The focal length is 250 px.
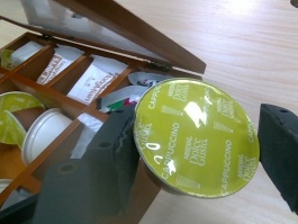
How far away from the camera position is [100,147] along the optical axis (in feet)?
0.23

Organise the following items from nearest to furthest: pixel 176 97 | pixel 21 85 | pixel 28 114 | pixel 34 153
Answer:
pixel 176 97 < pixel 34 153 < pixel 28 114 < pixel 21 85

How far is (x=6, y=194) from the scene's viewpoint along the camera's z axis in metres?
0.17

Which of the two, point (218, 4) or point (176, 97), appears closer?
point (176, 97)

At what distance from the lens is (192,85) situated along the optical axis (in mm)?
96

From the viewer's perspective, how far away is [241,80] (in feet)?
0.80

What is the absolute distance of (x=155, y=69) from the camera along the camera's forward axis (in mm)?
211

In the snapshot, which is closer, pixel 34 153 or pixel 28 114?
pixel 34 153

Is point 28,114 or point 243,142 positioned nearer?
point 243,142

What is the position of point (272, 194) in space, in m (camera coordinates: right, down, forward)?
(0.089, 0.059, 0.166)

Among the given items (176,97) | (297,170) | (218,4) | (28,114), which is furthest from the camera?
(218,4)

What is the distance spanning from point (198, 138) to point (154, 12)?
34.4cm

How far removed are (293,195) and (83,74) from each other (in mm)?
218

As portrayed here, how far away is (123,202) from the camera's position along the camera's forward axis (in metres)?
0.07

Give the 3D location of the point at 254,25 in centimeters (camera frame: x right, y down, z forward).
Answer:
(13.6, -11.1, 29.8)

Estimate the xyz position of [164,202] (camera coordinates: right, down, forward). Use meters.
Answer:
(0.012, 0.068, 0.187)

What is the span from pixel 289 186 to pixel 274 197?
11.0 centimetres

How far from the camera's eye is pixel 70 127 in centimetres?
19.0

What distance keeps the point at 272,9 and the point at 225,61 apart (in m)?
0.12

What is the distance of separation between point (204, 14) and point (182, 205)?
0.27 m

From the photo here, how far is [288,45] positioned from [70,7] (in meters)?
0.24

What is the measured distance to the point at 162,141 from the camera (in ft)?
0.27

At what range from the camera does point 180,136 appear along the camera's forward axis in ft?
0.27
